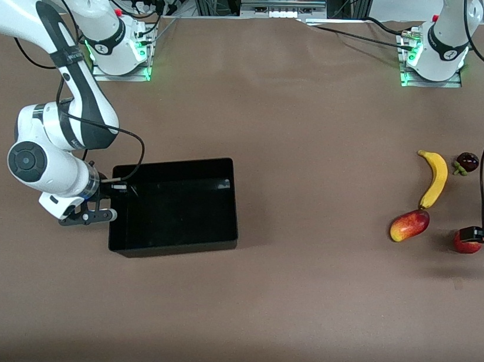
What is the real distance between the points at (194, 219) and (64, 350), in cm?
47.3
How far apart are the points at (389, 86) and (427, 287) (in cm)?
64.8
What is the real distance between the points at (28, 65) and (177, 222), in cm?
77.4
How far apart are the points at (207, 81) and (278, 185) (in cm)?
43.7
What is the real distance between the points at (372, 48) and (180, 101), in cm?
66.7
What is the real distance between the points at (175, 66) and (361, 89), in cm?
61.7
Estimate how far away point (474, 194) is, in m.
1.127
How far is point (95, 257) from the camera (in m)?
1.068
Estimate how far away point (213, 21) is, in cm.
133.3
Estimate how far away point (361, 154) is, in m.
1.169
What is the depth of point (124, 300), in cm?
102.6
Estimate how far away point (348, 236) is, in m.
1.090
